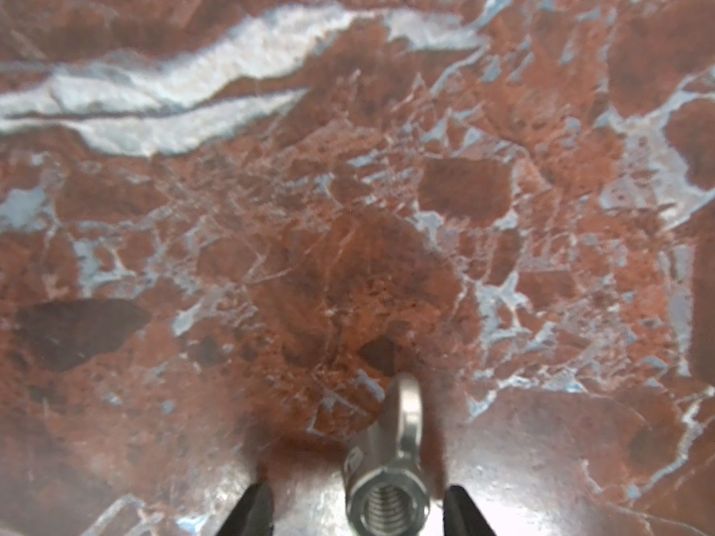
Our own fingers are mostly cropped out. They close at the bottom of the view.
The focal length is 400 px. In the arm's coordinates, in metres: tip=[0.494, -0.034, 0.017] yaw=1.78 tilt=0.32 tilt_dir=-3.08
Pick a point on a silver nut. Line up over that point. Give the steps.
Silver nut: at (386, 490)
Spot straight below the gripper: (359, 514)
Offset right in the image ≈ 0.005 m
Offset up in the image ≈ 0.010 m
Image right, in the arm's axes = (cos(yaw), sin(yaw)) = (cos(1.78), sin(1.78)) = (-0.208, 0.978)
Image up, in the arm's axes = (-sin(yaw), cos(yaw)) = (-0.978, -0.208)
Move = offset right × image right + offset up × image up = 0.005 × (-0.208, 0.978) + 0.010 × (-0.978, -0.208) = (-0.011, 0.003) m
Target = tip + move = (0.494, -0.034) + (-0.011, 0.003) = (0.483, -0.031) m
Distance to move = √((-0.011)² + 0.003²) = 0.011 m
Already lined up (within 0.02 m)? 0.011 < 0.02, so yes
